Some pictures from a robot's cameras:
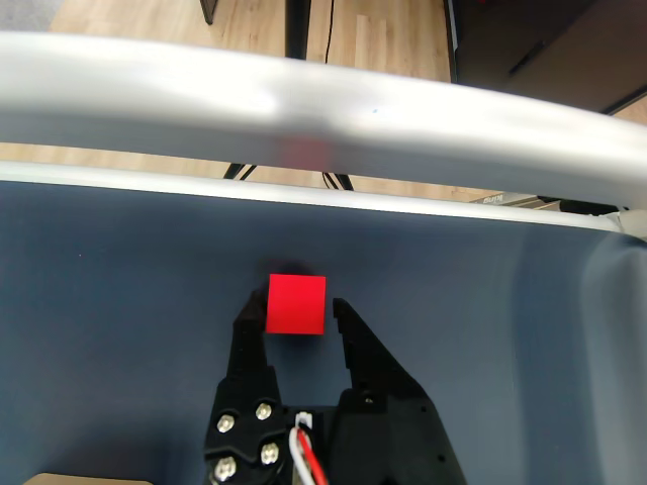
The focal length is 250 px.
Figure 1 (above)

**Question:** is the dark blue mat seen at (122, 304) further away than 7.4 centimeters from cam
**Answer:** yep

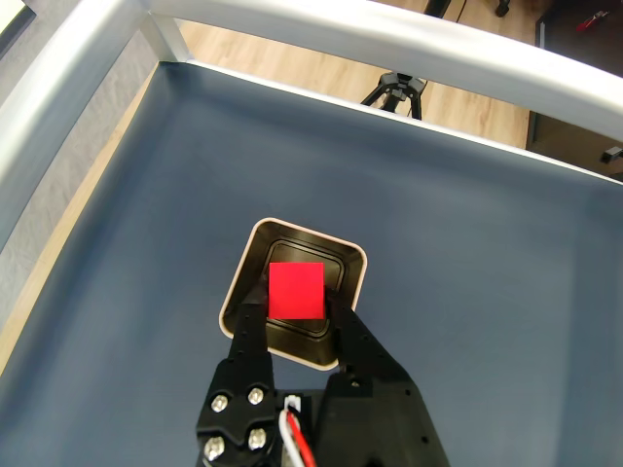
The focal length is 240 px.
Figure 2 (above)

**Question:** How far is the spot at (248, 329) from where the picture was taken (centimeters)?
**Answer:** 10.4 centimeters

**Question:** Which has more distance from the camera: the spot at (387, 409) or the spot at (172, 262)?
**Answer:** the spot at (172, 262)

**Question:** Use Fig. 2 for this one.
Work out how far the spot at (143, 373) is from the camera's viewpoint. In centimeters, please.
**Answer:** 18.3 centimeters

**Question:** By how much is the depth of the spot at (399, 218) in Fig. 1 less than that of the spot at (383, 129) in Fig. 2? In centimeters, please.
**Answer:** 5.5 centimeters

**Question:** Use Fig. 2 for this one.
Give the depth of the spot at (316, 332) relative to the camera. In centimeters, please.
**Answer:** 17.0 centimeters

